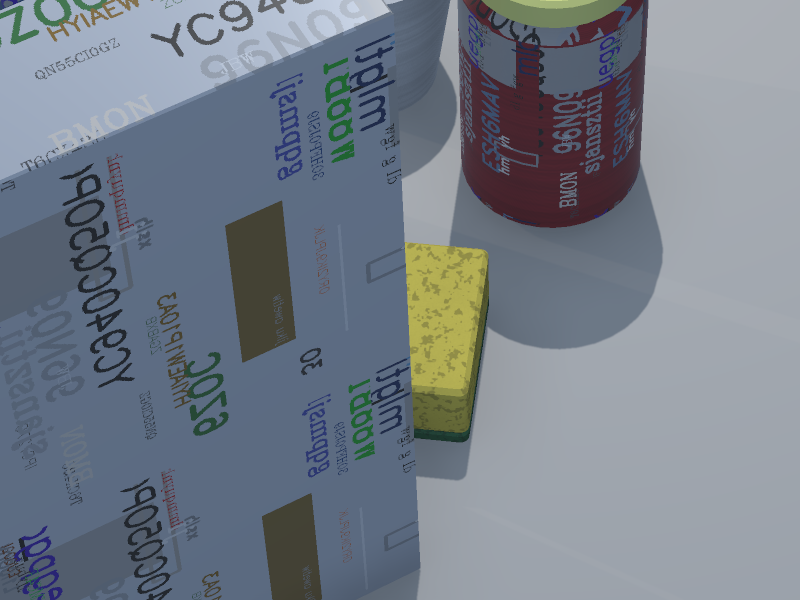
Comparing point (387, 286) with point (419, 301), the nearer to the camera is point (387, 286).
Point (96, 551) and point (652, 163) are 34.6 centimetres apart.
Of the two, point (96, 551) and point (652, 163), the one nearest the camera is point (96, 551).
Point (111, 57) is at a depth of 90.1 centimetres.
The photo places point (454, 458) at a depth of 119.7 centimetres.
